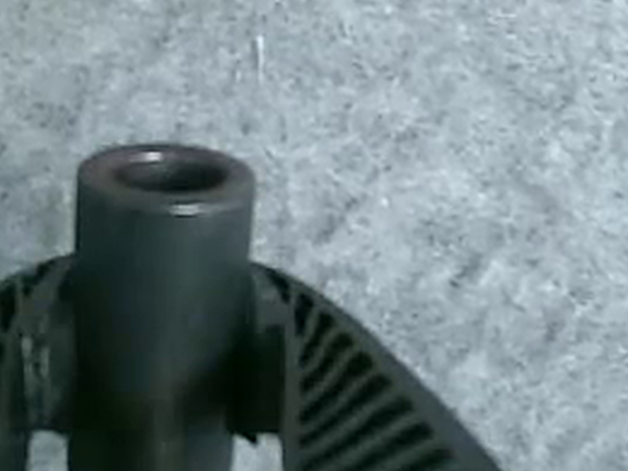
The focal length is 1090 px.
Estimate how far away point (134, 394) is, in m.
0.115
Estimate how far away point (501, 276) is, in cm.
21.5
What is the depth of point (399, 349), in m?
0.201
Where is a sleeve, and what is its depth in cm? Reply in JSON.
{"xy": [158, 409], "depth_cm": 11.5}
